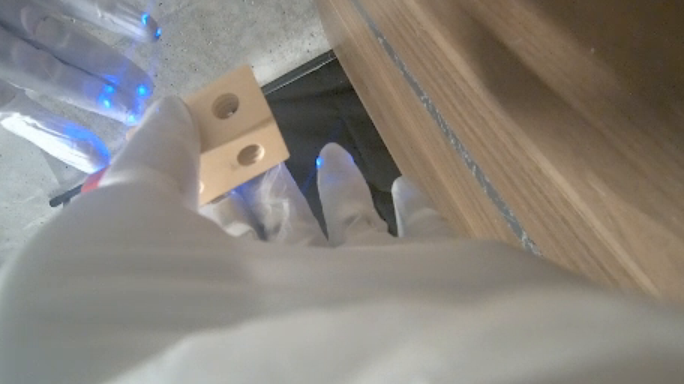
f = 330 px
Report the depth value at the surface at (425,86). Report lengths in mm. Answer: 342 mm
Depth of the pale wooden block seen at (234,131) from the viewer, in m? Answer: 0.13 m
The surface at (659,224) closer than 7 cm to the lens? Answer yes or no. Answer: no
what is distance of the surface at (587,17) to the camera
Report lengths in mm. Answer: 150 mm
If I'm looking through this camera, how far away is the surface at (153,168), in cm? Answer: 8 cm
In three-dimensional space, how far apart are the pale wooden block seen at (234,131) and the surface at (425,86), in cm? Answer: 25 cm
